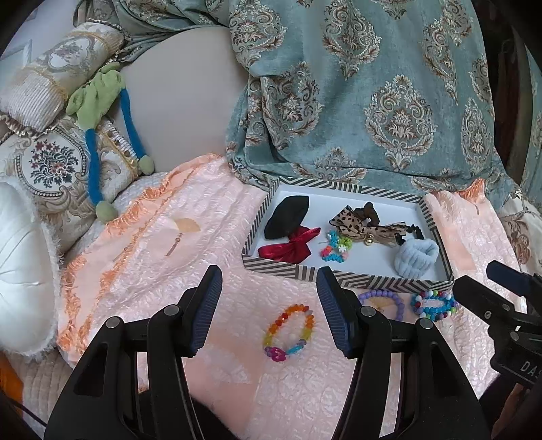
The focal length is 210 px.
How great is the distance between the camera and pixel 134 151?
0.638 metres

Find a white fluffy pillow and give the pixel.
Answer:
[24, 270]

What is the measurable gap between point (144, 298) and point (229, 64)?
1.976 feet

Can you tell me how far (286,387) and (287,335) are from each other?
6.6cm

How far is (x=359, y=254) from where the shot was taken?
1.026ft

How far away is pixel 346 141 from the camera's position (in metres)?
0.476

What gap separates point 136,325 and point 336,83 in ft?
1.805

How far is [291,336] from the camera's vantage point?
0.730 ft

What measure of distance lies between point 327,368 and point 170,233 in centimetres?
36.1

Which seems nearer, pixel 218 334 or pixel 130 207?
pixel 218 334

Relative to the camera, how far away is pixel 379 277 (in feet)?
0.775

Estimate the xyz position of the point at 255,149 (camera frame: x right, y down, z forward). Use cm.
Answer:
(-3.2, -18.5, 50.9)

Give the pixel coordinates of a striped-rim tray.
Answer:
(338, 276)

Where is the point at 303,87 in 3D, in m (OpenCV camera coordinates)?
(0.092, -0.355, 0.465)

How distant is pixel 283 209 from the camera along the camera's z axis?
0.352 m

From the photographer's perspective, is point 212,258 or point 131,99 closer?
point 212,258

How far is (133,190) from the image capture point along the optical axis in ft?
1.921

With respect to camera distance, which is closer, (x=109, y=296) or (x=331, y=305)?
(x=331, y=305)

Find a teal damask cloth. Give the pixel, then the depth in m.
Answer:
(372, 101), 0.417 m

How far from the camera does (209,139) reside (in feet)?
2.005
